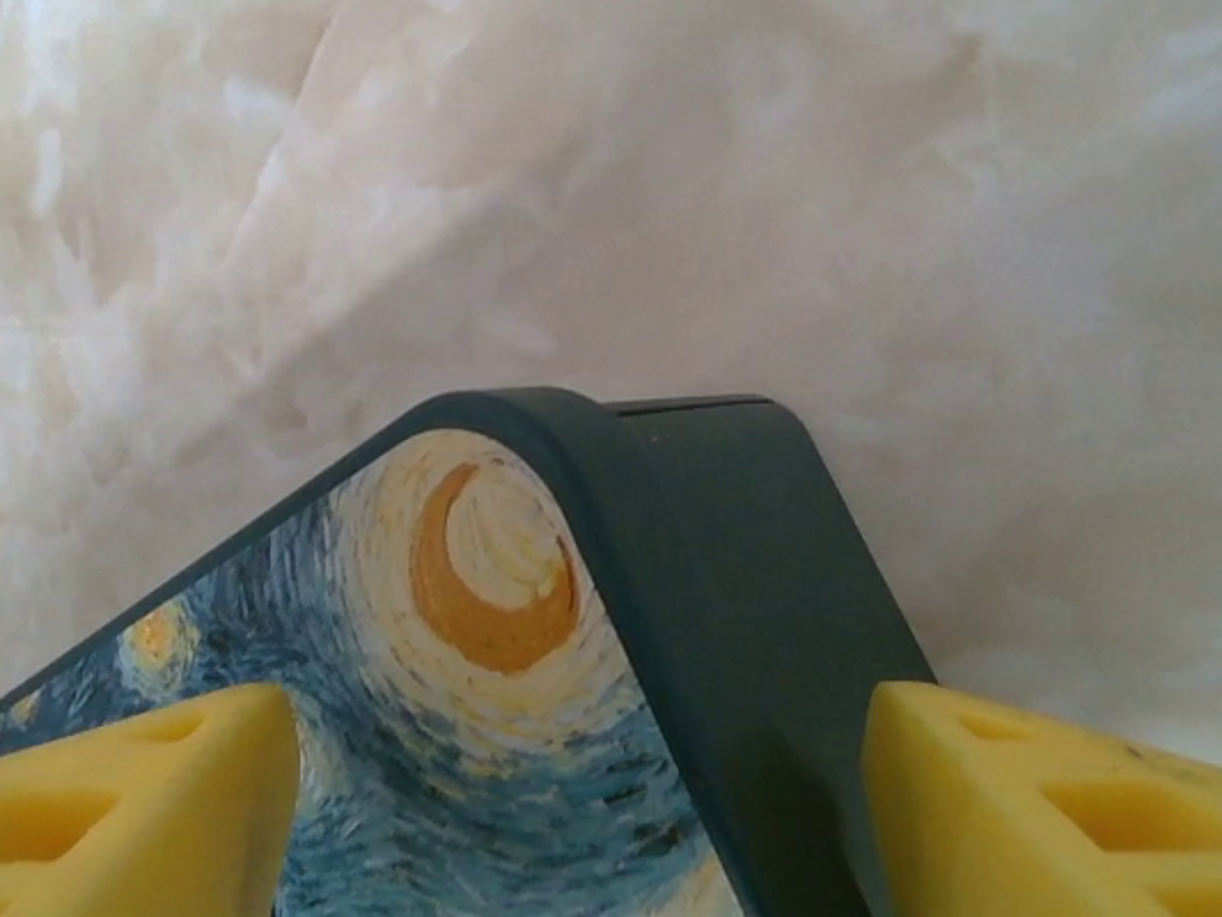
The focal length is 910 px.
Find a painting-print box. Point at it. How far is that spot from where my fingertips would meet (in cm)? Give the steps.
Where the fingertips would meet: pixel (582, 728), depth ≈ 9.3 cm
Painting-print box: pixel (578, 640), depth ≈ 7.9 cm
Forward = object depth - fingertip depth = 7.9 - 9.3 = -1.4 cm
Right of the fingertips ≈ 0.0 cm
Down from the fingertips ≈ -1.3 cm
Straight-line distance = sqrt(forward^2 + right^2 + down^2) = sqrt((-1.4)^2 + 0.0^2 + (-1.3)^2) = 1.9 cm
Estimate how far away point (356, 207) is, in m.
0.197
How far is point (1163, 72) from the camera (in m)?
0.120
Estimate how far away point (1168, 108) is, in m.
0.119
